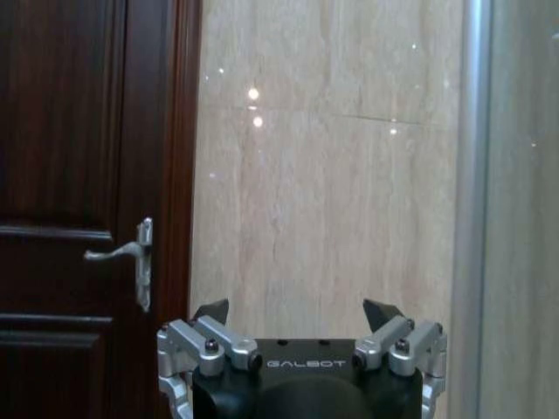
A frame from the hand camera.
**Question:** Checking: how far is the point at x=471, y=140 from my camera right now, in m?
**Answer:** 0.529

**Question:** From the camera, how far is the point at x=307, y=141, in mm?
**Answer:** 529

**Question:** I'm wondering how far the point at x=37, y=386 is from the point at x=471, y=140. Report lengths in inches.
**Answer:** 37.3

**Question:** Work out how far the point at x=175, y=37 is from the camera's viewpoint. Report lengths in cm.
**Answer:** 49.6

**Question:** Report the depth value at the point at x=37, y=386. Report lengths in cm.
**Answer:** 58.6

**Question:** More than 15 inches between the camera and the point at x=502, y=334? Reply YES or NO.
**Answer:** YES

